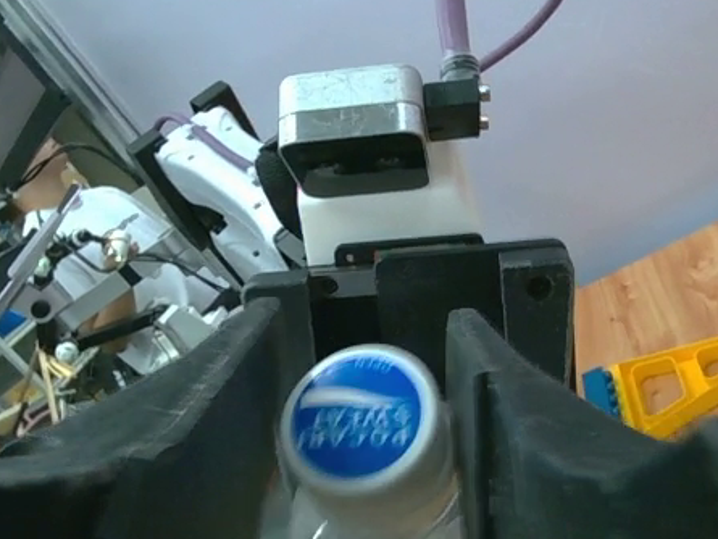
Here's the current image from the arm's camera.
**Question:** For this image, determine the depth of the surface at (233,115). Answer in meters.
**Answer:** The surface at (233,115) sits about 0.531 meters away.

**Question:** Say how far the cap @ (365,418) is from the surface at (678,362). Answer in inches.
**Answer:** 20.1 inches or so.

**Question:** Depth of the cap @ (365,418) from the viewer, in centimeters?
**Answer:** The depth is 12.3 centimeters.

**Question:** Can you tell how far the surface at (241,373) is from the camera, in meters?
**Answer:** Its depth is about 0.123 meters.

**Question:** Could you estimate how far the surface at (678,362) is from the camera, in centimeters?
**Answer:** Roughly 55.8 centimeters.

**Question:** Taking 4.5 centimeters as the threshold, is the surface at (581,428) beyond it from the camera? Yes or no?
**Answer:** Yes.

